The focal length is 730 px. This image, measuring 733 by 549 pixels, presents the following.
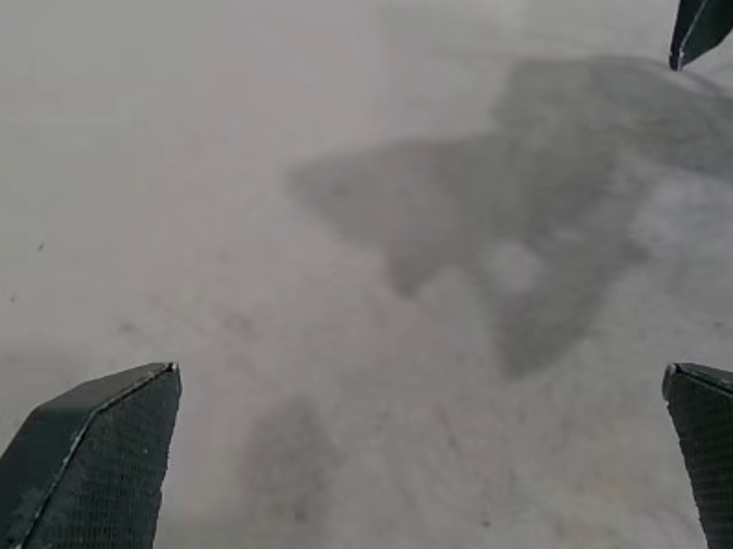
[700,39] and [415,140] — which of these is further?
[415,140]

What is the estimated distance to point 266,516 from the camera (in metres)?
0.188

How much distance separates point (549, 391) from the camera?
22.0 cm

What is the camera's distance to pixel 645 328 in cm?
23.6

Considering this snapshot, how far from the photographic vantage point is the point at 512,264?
257 millimetres

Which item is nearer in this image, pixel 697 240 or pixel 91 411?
pixel 91 411

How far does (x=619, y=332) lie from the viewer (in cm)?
23.5

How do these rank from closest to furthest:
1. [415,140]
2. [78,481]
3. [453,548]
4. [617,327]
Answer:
[78,481] < [453,548] < [617,327] < [415,140]

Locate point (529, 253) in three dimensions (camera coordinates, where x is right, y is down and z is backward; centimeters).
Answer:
(5.8, -0.7, -26.1)

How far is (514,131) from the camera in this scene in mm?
311

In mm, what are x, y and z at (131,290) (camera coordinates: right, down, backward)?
(-79, 5, -243)

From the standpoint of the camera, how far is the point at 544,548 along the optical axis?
0.184m

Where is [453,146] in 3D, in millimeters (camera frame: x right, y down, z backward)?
(36, -52, -303)

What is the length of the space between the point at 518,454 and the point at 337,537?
5.7cm

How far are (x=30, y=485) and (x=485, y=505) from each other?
0.149 metres

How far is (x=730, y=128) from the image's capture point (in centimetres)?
31.4

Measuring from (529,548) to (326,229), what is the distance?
13.3 centimetres

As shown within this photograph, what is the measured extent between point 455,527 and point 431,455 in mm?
22

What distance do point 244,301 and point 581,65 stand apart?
8.06 inches

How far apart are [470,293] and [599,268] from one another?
47 millimetres

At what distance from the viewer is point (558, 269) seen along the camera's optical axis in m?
0.254

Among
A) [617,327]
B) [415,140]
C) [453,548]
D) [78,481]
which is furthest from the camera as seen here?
[415,140]

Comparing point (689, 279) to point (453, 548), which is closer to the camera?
point (453, 548)
